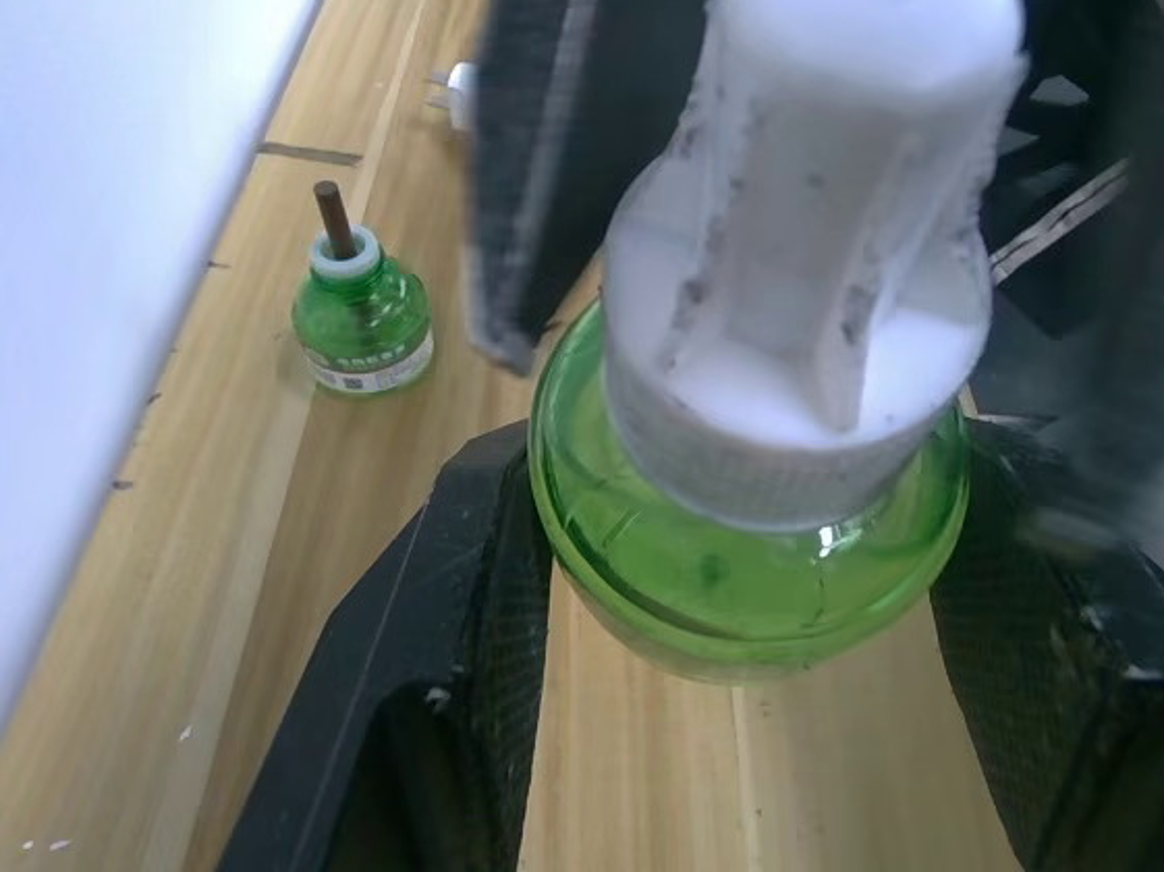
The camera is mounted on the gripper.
Is the width of the bottle at x=362, y=306 too great for fingers that open to 1 in? (yes/no)
=> yes
Is the bottle at x=362, y=306 farther from or closer to the camera than the white cap at x=799, y=285? State which.
=> farther
in this photo, which way does the bottle at x=362, y=306 have to slide to end up at the white cap at x=799, y=285: right or left?
=> right
